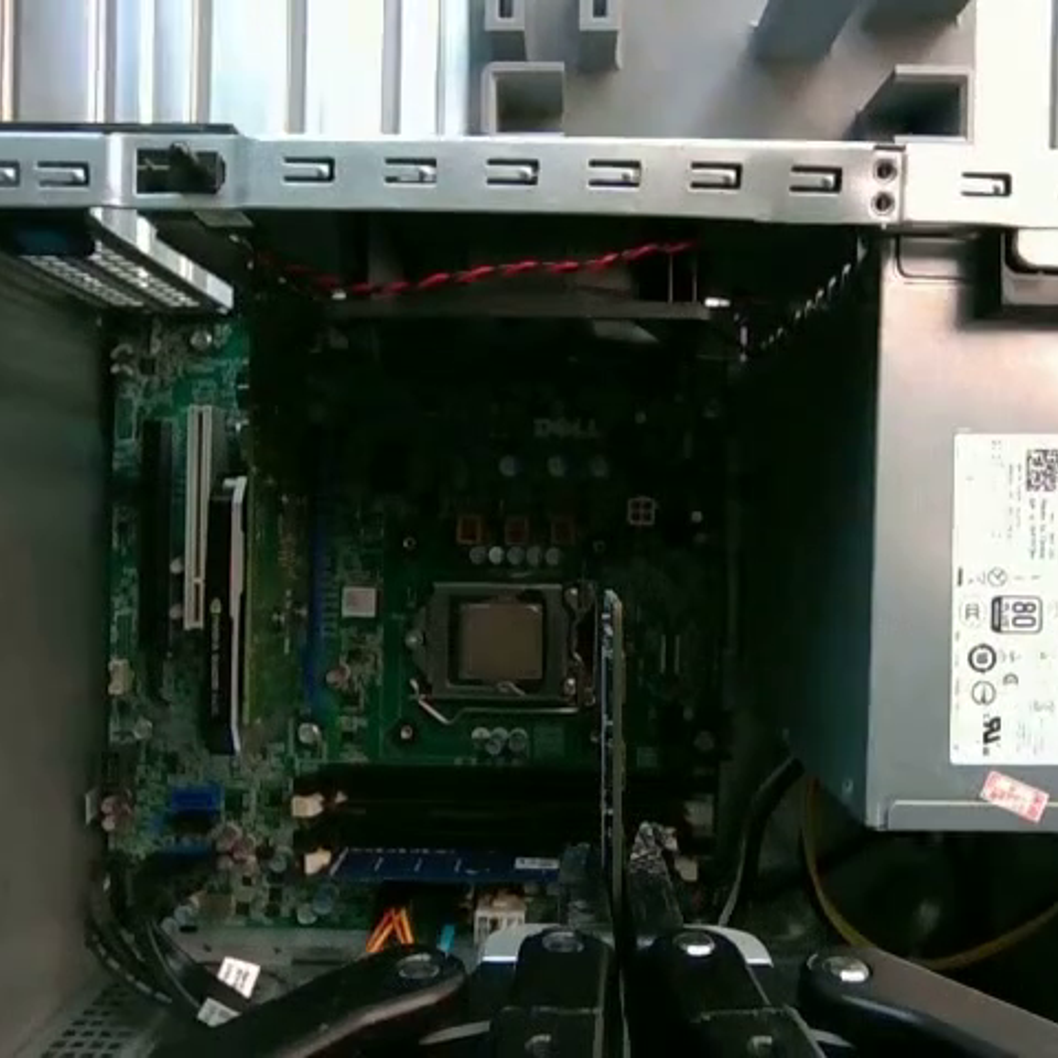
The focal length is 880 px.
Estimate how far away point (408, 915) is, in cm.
32.2
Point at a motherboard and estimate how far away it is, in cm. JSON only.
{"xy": [375, 527], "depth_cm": 34.6}
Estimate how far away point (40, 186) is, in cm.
18.8
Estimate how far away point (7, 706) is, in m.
0.289
